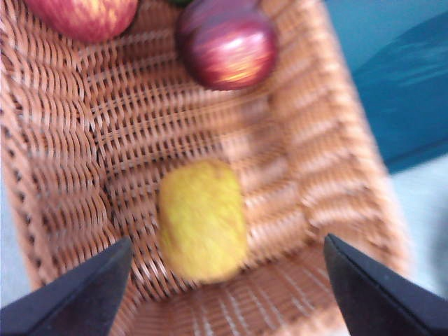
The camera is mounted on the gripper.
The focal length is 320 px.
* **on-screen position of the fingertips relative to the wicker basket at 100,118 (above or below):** below
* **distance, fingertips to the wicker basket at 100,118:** 15.0 centimetres
